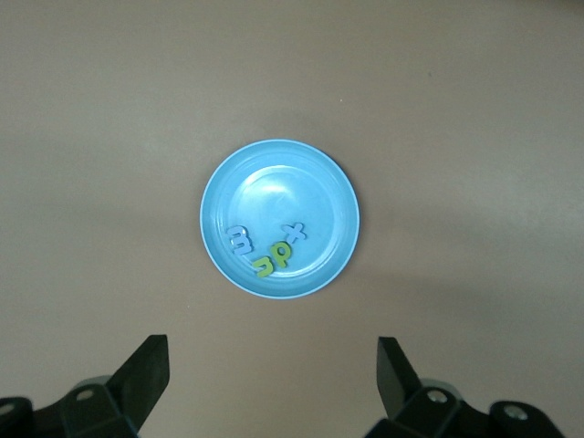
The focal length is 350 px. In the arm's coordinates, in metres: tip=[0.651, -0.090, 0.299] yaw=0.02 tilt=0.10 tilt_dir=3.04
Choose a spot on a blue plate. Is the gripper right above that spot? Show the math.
Blue plate: pixel (280, 209)
Where the gripper would land: (310, 253)
Gap right in the image: about -0.038 m
Gap up in the image: about 0.058 m
Image right, in the arm's axes = (cos(yaw), sin(yaw)) = (cos(0.02), sin(0.02)) = (1.000, 0.020)
Image up, in the arm's axes = (-sin(yaw), cos(yaw)) = (-0.020, 1.000)
Move = gap right * image right + gap up * image up = -0.038 * (1.000, 0.020) + 0.058 * (-0.020, 1.000) = (-0.039, 0.057) m
Goal = tip + move = (0.651, -0.090) + (-0.039, 0.057) = (0.612, -0.033) m
Length of the move = sqrt((-0.039)^2 + 0.057^2) = 0.069 m
Lined up (within 0.02 m)? 0.069 >= 0.02, so no
